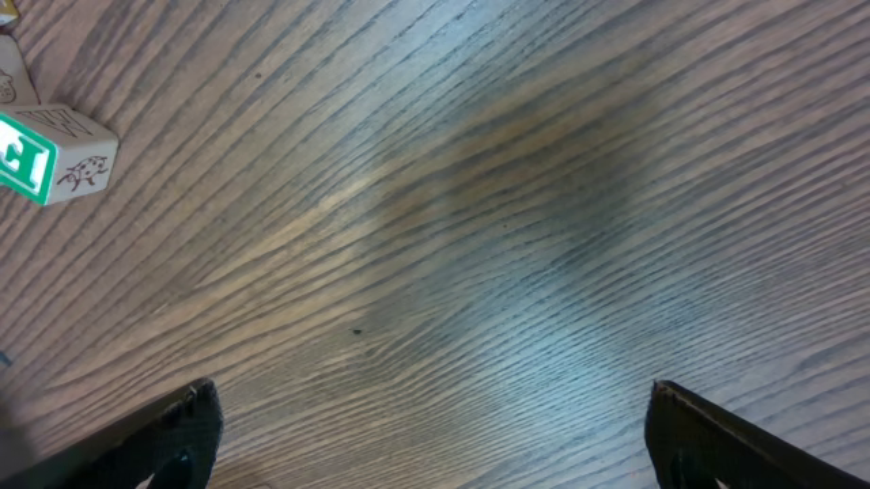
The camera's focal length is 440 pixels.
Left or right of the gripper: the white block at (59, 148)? Looks like left.
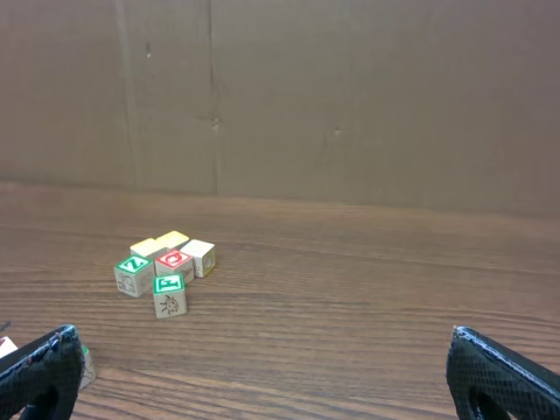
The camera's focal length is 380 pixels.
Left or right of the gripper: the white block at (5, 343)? Looks like left.
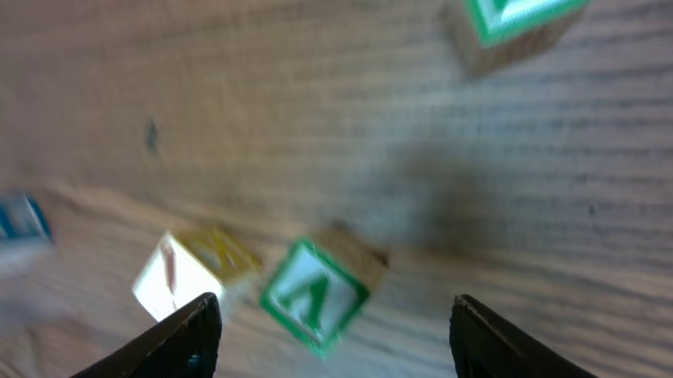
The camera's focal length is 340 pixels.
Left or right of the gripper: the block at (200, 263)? Looks like left.
